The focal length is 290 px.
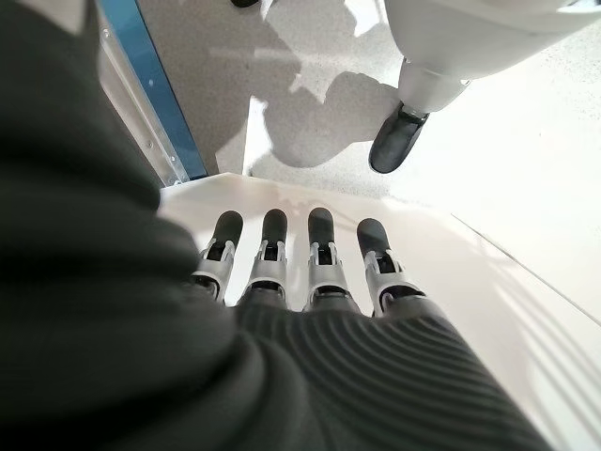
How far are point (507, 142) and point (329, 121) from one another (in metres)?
0.296

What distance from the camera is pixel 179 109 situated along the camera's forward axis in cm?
37.8

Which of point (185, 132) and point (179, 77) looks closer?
point (185, 132)

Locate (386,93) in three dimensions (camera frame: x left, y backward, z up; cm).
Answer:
(-18.0, -51.8, 19.6)

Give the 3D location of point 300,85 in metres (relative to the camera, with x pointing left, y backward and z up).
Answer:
(-0.035, -0.538, 0.220)

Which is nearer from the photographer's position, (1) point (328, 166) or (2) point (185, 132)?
(2) point (185, 132)

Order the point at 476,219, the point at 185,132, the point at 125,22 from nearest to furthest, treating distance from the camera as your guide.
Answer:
the point at 125,22, the point at 185,132, the point at 476,219

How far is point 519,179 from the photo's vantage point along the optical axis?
1.731 ft

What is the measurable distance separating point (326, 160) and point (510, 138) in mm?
301

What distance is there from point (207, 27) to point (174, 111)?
253 millimetres

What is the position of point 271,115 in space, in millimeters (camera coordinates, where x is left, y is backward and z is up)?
(18, -565, 176)

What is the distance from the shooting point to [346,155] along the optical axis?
0.567 metres

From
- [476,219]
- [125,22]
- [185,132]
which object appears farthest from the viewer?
[476,219]

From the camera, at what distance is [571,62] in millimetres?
461

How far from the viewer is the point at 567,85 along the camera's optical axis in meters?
0.471

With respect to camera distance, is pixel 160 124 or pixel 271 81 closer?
pixel 160 124

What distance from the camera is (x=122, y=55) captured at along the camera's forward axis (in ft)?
0.966

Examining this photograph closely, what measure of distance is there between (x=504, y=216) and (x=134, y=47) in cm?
62.2

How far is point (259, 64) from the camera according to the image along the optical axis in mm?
537

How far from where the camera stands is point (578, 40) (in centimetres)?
45.0

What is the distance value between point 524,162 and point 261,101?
1.524 ft

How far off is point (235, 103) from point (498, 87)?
440 mm

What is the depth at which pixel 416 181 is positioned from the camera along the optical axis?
0.561 meters
